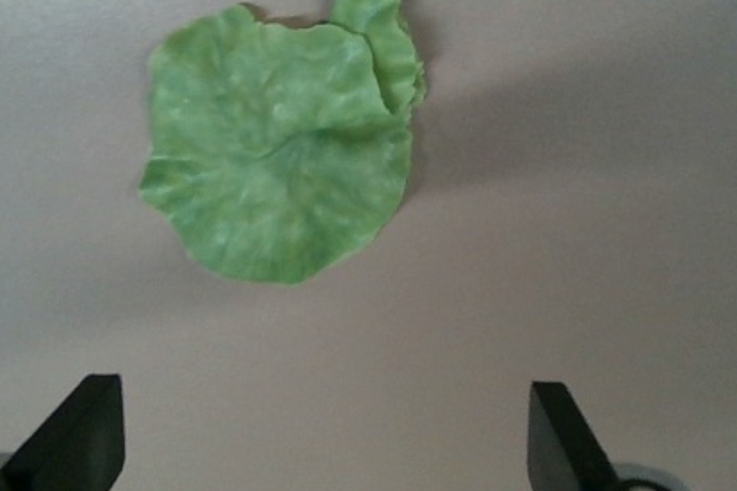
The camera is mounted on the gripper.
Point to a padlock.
not found
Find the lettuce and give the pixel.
(x=280, y=148)
